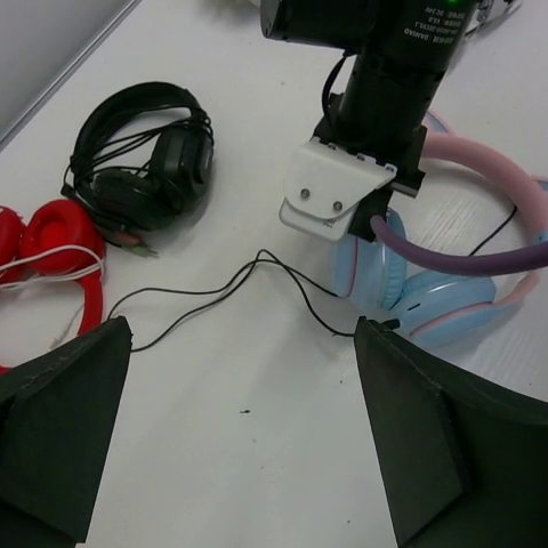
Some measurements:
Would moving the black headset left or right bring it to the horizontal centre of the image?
Right.
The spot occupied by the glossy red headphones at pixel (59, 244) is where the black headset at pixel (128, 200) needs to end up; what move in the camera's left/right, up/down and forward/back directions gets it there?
2.9in to the left / 1.6in down / 0.7in forward.
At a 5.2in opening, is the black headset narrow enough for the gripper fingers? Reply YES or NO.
NO.
